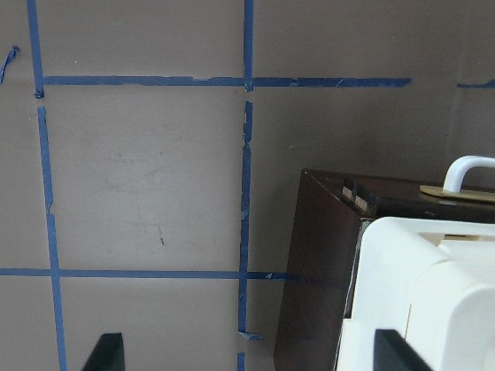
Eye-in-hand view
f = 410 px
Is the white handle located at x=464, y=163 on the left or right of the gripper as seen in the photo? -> right
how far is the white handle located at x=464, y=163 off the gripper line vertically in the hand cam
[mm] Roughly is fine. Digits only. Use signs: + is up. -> 63
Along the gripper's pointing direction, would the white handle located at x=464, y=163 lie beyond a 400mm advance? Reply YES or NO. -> NO
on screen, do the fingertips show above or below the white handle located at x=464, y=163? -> below
